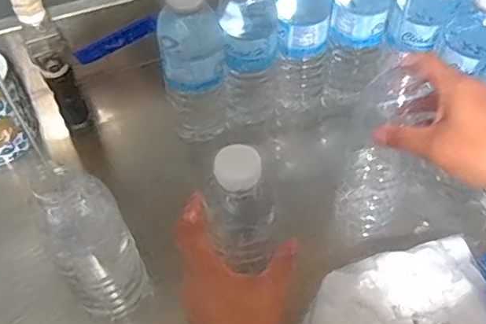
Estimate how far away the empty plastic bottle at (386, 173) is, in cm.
49.1
